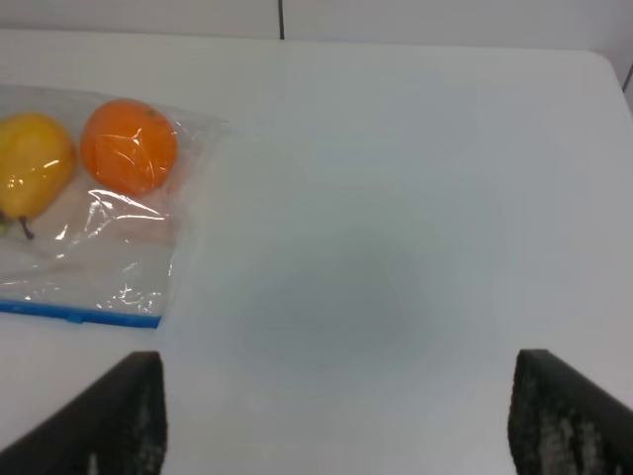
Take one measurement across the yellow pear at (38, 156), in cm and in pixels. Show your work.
Real size ≈ 8.5 cm
Opposite edges: (38, 113), (38, 215)
Apparent size = 215 - 113 = 102 px
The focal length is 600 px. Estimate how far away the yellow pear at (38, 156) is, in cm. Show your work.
Depth = focal length · real size / apparent size = 600 · 8.5 / 102 = 50.0 cm
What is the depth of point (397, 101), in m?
0.61
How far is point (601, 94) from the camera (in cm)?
62.5
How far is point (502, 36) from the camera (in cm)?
66.7
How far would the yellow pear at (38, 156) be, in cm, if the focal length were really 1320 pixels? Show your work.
Depth = focal length · real size / apparent size = 1320 · 8.5 / 102 = 110.0 cm
